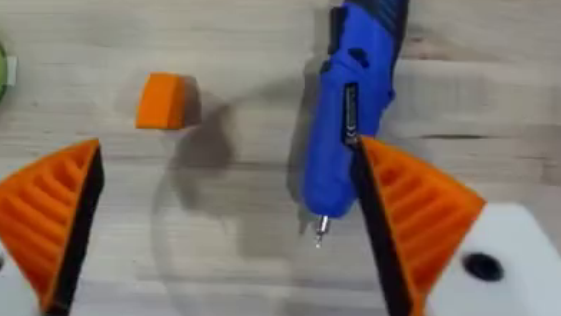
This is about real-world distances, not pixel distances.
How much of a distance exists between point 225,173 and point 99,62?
13.2cm

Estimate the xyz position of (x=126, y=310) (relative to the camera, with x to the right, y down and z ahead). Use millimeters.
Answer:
(-121, 120, 407)

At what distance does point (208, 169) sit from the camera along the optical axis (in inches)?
16.00

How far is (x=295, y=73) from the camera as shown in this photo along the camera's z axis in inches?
16.08

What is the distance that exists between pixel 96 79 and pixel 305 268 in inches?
8.67

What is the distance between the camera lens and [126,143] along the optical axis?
400mm

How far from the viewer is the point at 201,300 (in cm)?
41.1

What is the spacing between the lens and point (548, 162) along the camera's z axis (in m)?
0.429

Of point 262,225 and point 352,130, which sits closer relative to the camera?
point 352,130

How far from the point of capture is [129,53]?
0.396m

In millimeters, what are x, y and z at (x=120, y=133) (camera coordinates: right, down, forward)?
(-125, -19, 399)

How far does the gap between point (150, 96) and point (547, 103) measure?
30.2cm

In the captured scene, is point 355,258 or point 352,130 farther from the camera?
point 355,258

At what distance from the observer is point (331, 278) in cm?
41.9

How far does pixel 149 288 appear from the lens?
0.408 metres

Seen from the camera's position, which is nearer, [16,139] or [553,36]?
[16,139]

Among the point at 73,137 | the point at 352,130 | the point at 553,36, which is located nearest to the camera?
the point at 352,130

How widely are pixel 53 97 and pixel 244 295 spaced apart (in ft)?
0.706

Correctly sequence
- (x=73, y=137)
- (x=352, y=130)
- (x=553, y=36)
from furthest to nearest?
1. (x=553, y=36)
2. (x=73, y=137)
3. (x=352, y=130)

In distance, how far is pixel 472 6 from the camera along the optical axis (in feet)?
1.370

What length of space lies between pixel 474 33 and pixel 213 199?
0.239 m

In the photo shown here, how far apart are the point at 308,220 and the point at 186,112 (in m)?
0.127

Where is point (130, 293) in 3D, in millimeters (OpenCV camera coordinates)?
(-118, 107, 407)
